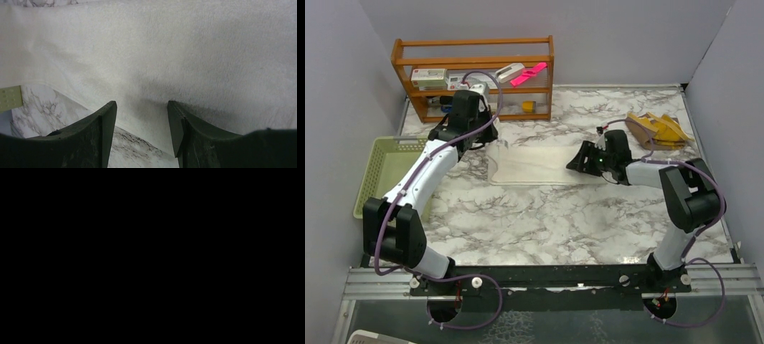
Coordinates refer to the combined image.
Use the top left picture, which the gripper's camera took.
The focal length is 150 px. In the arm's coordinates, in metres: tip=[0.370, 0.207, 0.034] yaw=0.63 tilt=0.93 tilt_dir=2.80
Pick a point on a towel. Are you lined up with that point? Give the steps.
Towel: pixel (168, 52)
Spot straight below the gripper: (153, 99)
Offset right in the picture ≈ 0.019 m
Offset up in the picture ≈ 0.049 m
Picture right, in the arm's axes = (cos(yaw), sin(yaw)) = (cos(0.63), sin(0.63)) = (0.808, 0.589)
Picture up, in the arm's axes = (-sin(yaw), cos(yaw)) = (-0.589, 0.808)
Move = offset right × picture right + offset up × picture up = 0.019 × (0.808, 0.589) + 0.049 × (-0.589, 0.808) = (-0.014, 0.051) m
New position = tip + move = (0.370, 0.207) + (-0.014, 0.051) = (0.356, 0.258) m
Length of the move = √((-0.014)² + 0.051²) = 0.053 m
Lined up (within 0.02 m)? 0.053 ≥ 0.02, so no
